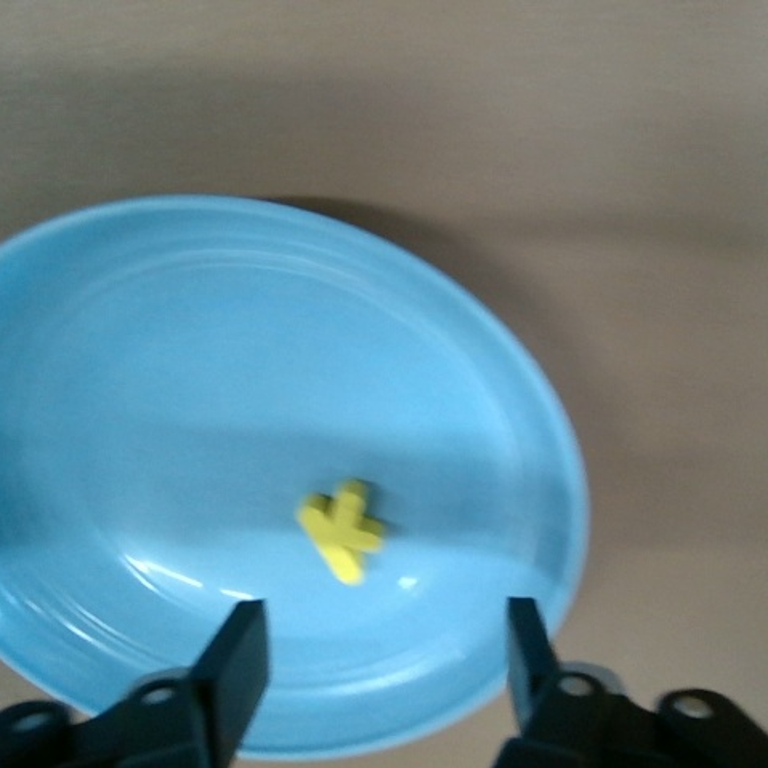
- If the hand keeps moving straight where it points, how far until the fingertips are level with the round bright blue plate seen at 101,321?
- Looks like 11 millimeters.
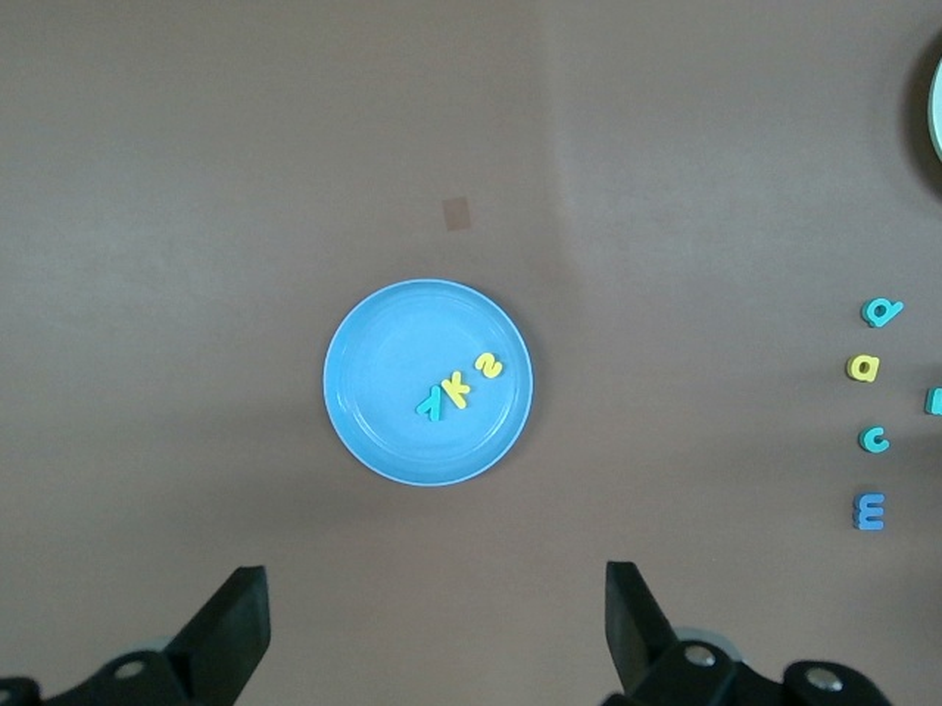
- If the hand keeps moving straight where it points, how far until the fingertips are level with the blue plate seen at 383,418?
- Looks like 392 millimeters.
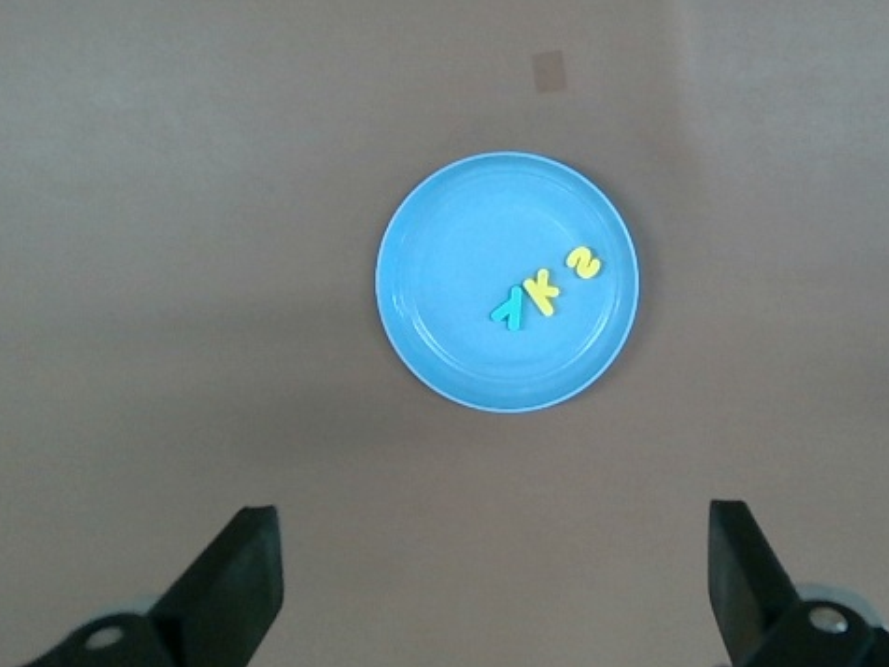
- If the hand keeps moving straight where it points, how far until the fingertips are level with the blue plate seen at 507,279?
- Looks like 399 millimeters.
